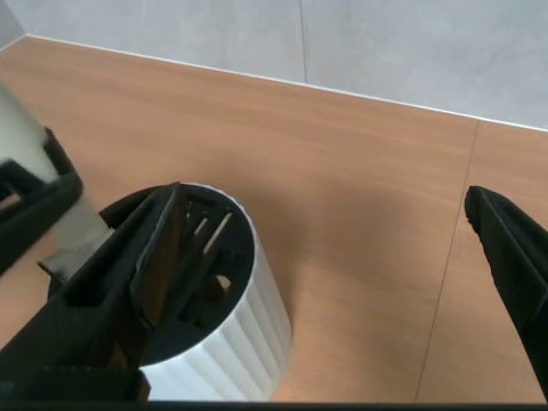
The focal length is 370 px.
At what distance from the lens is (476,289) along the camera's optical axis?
1.430ft

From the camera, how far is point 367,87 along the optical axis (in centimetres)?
63.7

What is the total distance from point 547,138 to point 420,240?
279 mm

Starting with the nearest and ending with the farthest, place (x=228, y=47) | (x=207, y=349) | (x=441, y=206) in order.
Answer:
(x=207, y=349) < (x=441, y=206) < (x=228, y=47)

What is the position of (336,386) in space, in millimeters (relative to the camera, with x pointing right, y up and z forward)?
(67, -193, 394)

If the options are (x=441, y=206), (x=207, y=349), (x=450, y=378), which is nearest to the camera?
(x=207, y=349)

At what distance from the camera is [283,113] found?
70.4cm

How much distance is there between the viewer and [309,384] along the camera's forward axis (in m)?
0.400

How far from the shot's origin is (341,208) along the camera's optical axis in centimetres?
54.5

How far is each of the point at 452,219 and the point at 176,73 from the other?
63.9 cm

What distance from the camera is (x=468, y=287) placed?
44.0cm

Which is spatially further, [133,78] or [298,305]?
[133,78]

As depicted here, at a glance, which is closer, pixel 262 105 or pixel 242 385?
pixel 242 385

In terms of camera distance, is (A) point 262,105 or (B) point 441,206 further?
(A) point 262,105

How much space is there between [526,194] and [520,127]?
0.405ft

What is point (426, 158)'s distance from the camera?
0.570 meters

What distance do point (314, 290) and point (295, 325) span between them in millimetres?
51

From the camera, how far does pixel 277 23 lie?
62.6 cm

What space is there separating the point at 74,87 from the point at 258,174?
55.0 centimetres

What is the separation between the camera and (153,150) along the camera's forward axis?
0.693 metres

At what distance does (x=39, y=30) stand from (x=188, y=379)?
1015 millimetres

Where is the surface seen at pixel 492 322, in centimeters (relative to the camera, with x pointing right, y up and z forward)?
(25.0, -13.4, 40.9)

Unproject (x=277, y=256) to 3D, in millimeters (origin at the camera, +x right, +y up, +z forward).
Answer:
(6, -69, 508)
